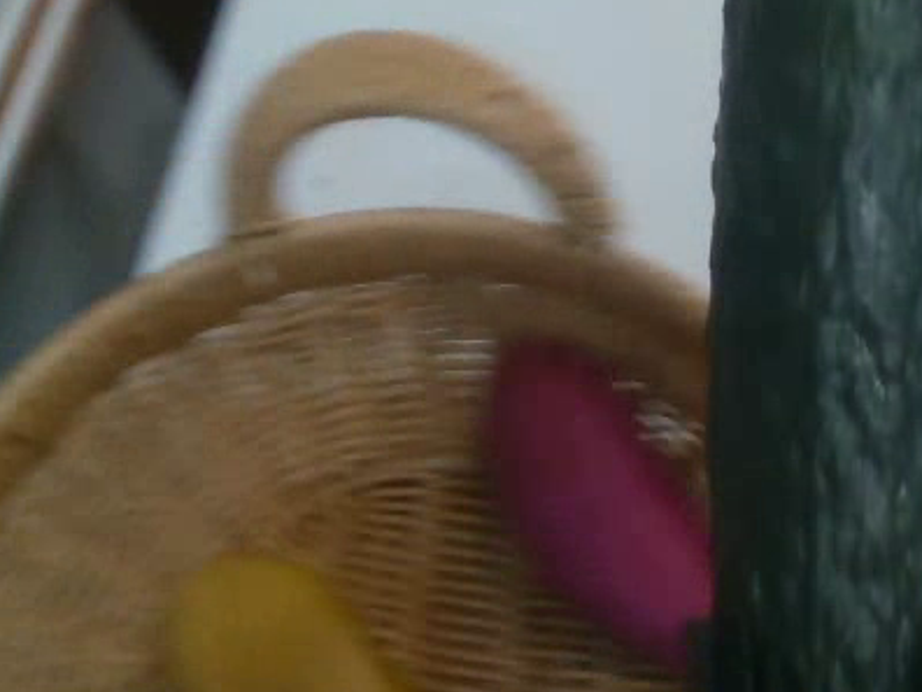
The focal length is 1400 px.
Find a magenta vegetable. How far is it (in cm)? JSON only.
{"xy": [608, 523], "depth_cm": 35.6}
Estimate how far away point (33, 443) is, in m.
0.38
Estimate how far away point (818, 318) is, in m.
0.16
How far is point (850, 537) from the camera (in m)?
0.16
